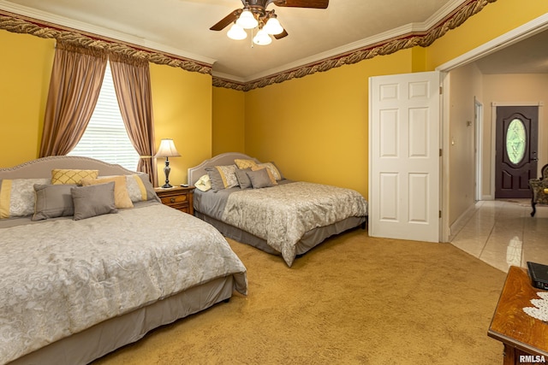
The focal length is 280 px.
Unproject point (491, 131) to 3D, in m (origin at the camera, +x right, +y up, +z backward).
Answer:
(5.10, 1.20, -6.57)

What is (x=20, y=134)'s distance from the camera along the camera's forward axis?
3.08 m

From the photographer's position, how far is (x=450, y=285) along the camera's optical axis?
2488 mm

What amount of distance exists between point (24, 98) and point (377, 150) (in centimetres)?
423

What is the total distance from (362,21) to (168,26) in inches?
94.5

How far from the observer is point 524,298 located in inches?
48.3

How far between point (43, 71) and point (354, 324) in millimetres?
4074

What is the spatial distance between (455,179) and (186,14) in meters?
4.23

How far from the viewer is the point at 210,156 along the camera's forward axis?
4.79m

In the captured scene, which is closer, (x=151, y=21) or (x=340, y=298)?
(x=340, y=298)

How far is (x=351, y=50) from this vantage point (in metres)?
4.22

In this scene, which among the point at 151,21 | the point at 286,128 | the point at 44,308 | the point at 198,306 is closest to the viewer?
the point at 44,308

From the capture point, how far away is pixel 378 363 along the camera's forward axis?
1588 mm

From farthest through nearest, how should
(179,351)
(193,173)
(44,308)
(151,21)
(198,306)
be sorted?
(193,173) > (151,21) > (198,306) > (179,351) > (44,308)

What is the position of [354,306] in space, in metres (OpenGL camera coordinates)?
(0.62, -0.96, -2.17)

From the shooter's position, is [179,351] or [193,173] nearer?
[179,351]

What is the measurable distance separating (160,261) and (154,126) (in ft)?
9.34

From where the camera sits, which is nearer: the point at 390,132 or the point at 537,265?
the point at 537,265

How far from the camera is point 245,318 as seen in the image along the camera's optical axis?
2029 millimetres

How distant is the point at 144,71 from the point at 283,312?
11.9 ft

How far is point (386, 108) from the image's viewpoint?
3.71m

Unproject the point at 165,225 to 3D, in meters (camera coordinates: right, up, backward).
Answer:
(-0.85, -0.33, -2.19)

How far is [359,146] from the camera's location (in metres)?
4.28
